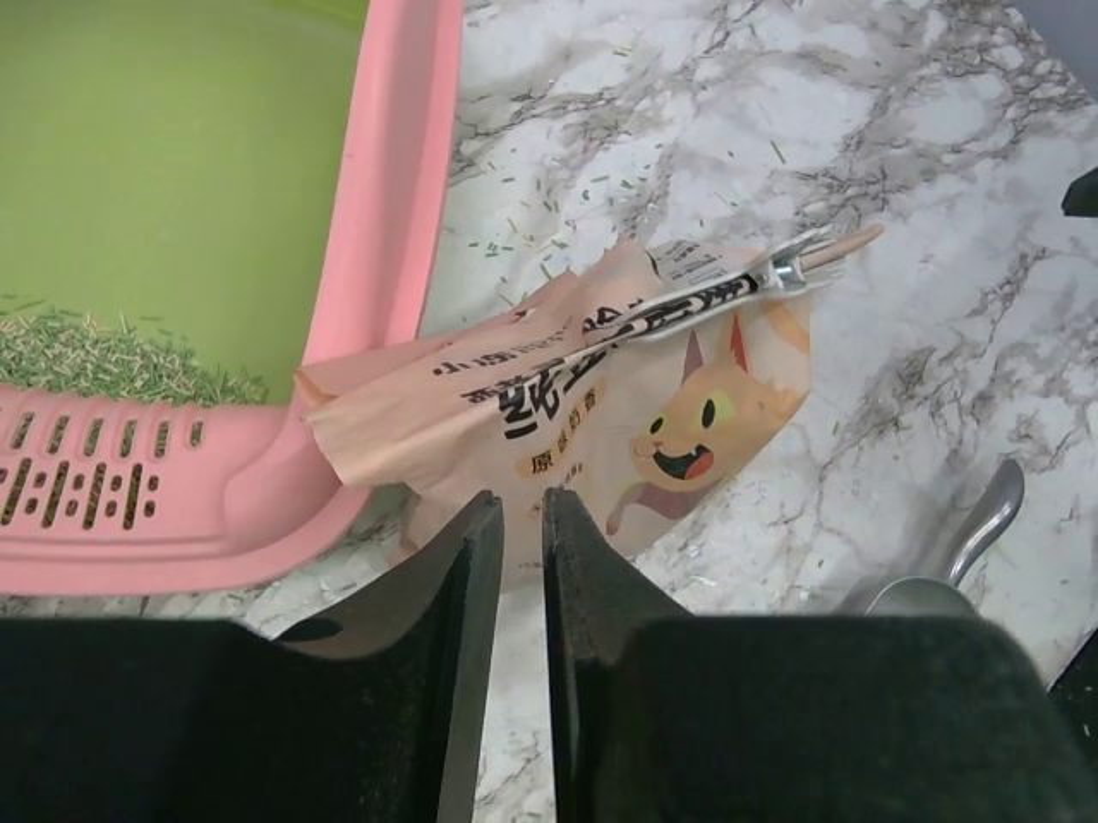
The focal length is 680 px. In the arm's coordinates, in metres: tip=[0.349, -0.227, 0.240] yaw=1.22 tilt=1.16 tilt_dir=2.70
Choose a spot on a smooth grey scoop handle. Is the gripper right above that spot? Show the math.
Smooth grey scoop handle: at (997, 506)
Where the gripper would land: (456, 568)
Gap right in the picture ≈ 0.308 m
Gap up in the picture ≈ 0.034 m
Picture right, in the arm's axes = (cos(yaw), sin(yaw)) = (cos(1.22), sin(1.22)) = (0.344, 0.939)
Picture up, in the arm's axes = (-sin(yaw), cos(yaw)) = (-0.939, 0.344)
Move = gap right × picture right + gap up × picture up = 0.308 × (0.344, 0.939) + 0.034 × (-0.939, 0.344) = (0.074, 0.301) m
Target = tip + move = (0.349, -0.227) + (0.074, 0.301) = (0.423, 0.074) m
Length of the move = √(0.074² + 0.301²) = 0.310 m
Lined up (within 0.02 m)? 0.310 ≥ 0.02, so no
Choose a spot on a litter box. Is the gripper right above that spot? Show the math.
Litter box: at (158, 492)
Where the gripper would land: (456, 568)
Gap right in the picture ≈ -0.118 m
Gap up in the picture ≈ 0.020 m
Picture right, in the arm's axes = (cos(yaw), sin(yaw)) = (cos(1.22), sin(1.22)) = (0.344, 0.939)
Picture up, in the arm's axes = (-sin(yaw), cos(yaw)) = (-0.939, 0.344)
Move = gap right × picture right + gap up × picture up = -0.118 × (0.344, 0.939) + 0.020 × (-0.939, 0.344) = (-0.059, -0.104) m
Target = tip + move = (0.349, -0.227) + (-0.059, -0.104) = (0.290, -0.331) m
Length of the move = √((-0.059)² + (-0.104)²) = 0.120 m
Lined up (within 0.02 m)? 0.120 ≥ 0.02, so no
